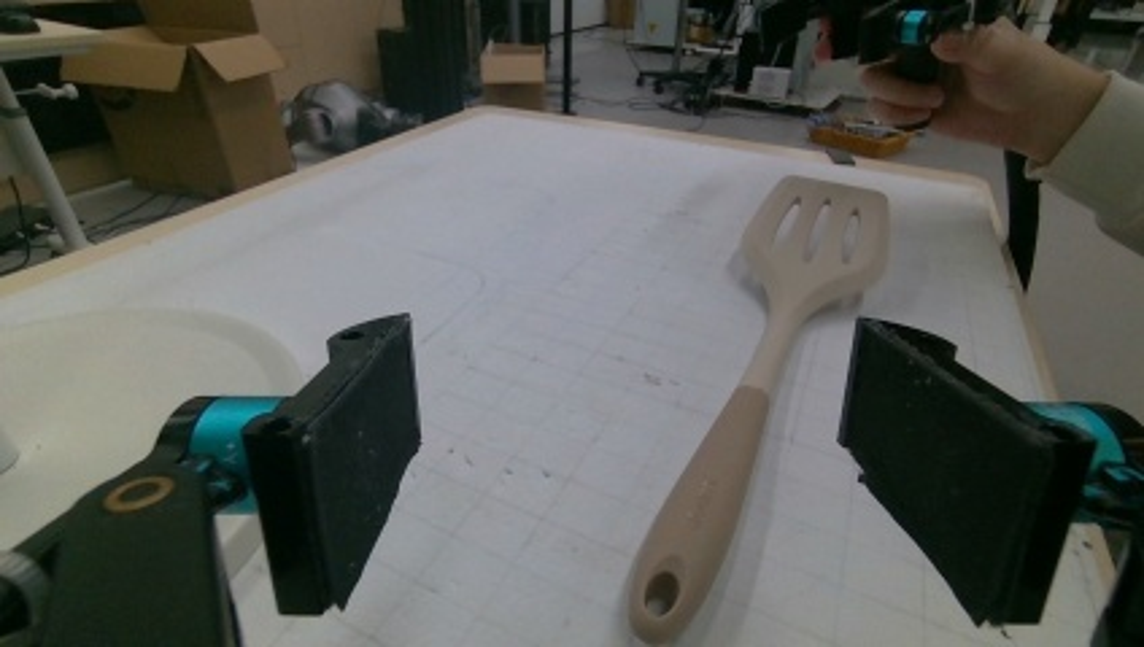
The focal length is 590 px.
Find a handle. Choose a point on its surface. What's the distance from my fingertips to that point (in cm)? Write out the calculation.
Where the fingertips would meet: at (625, 355), depth ≈ 11.2 cm
Handle: at (697, 518), depth ≈ 18.0 cm
Ahead = object depth - fingertip depth = 18.0 - 11.2 = 6.8 cm
Right of the fingertips ≈ 2.9 cm
Down from the fingertips ≈ 5.5 cm
Distance = sqrt(ahead^2 + right^2 + down^2) = sqrt(6.8^2 + 2.9^2 + 5.5^2) = 9.2 cm
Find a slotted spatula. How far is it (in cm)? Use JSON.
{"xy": [816, 235], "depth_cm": 35.2}
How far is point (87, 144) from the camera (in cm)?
208.3
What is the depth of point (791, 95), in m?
3.320
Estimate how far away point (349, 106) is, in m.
2.347
